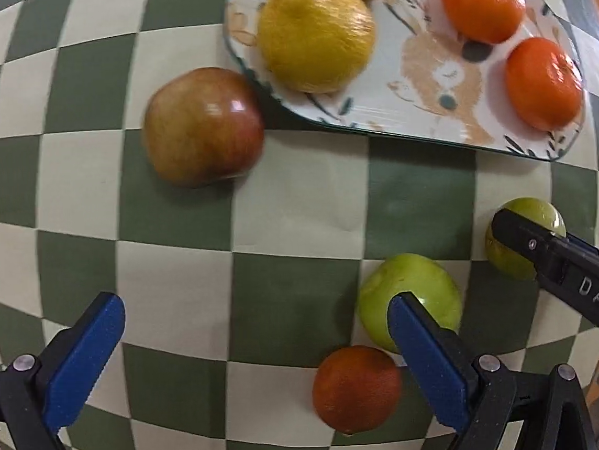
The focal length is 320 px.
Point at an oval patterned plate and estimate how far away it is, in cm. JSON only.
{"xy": [419, 90], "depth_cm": 17.2}
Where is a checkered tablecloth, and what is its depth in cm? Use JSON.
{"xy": [95, 138], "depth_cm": 20.3}
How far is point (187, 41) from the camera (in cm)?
19.6
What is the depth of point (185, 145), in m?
0.138
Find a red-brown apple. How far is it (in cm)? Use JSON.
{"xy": [204, 127], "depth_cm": 13.6}
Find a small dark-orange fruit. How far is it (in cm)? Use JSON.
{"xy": [356, 389], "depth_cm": 13.9}
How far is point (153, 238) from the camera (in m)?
0.198
